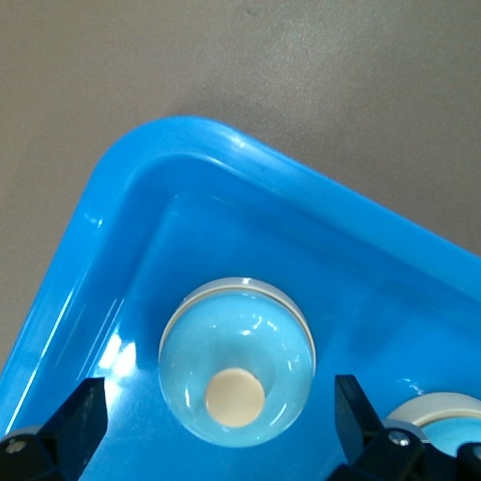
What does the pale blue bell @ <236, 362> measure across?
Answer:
Maybe 60 mm.
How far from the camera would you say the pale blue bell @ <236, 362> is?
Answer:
Roughly 135 mm.
